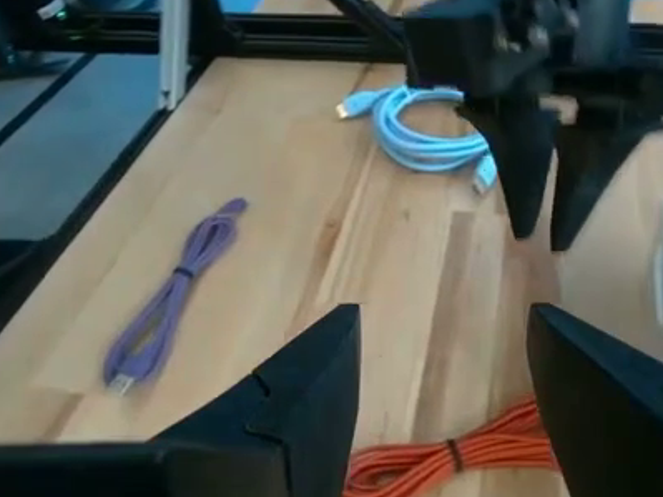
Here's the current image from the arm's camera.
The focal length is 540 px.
Judging by depth only, is the spot at pixel (416,165) nearer to the viewer than the spot at pixel (65,359)? -> no
What is the depth value of the spot at pixel (92,103)? Reply in plain English. -> The depth of the spot at pixel (92,103) is 229.7 centimetres.
How far does the spot at pixel (555,83) lie from the point of view of this shot? Reply in plain English. -> From the lens, the spot at pixel (555,83) is about 24.6 centimetres away.
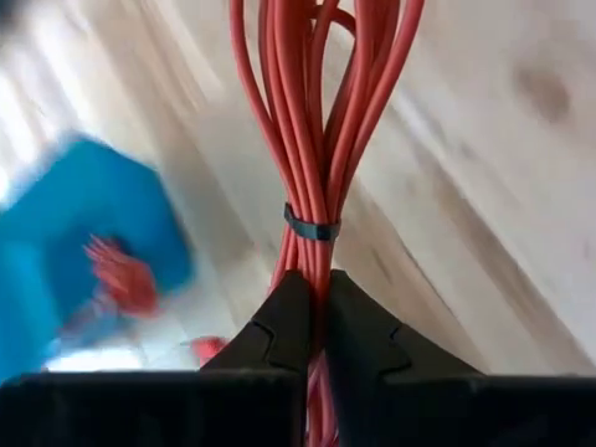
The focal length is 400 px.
Judging by depth only, is the spot at pixel (299,104) nearer to the viewer than the spot at pixel (42,117)? -> yes
What is the depth value of the spot at pixel (541,221)? Reply in plain English. -> The depth of the spot at pixel (541,221) is 22.6 centimetres.
How far does the spot at pixel (270,268) lie from the point of view of this shot? Reply in plain English. -> From the lens, the spot at pixel (270,268) is about 29.0 centimetres away.
